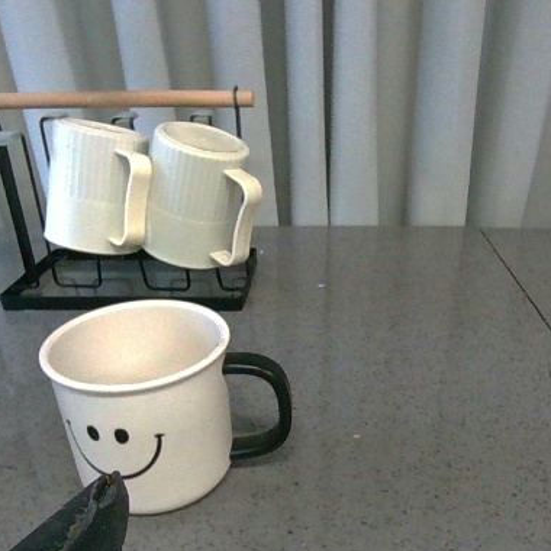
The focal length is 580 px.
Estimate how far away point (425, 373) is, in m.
0.431
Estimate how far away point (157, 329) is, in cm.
34.2
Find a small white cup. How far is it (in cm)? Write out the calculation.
Location: (100, 166)
Opposite edges: (90, 253), (104, 123)
Span in the image = sqrt((104 - 90)**2 + (253 - 123)**2) = 131 px
True span ~ 10.4 cm
Depth = focal length * true span / span in the image = 580 * 10.4 / 131 = 46.0 cm
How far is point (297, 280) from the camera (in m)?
0.591
